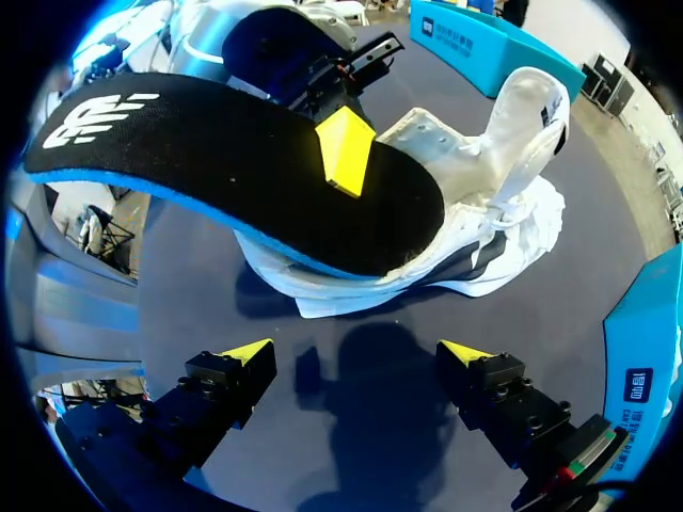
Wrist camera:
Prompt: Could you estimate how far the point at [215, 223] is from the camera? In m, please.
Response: about 0.23 metres

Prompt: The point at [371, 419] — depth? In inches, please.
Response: about 6 inches

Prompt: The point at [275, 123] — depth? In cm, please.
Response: about 8 centimetres

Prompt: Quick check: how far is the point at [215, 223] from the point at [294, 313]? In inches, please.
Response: about 6 inches

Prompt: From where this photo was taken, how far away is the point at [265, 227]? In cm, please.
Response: about 7 centimetres

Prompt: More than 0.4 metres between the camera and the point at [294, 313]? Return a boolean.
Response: false

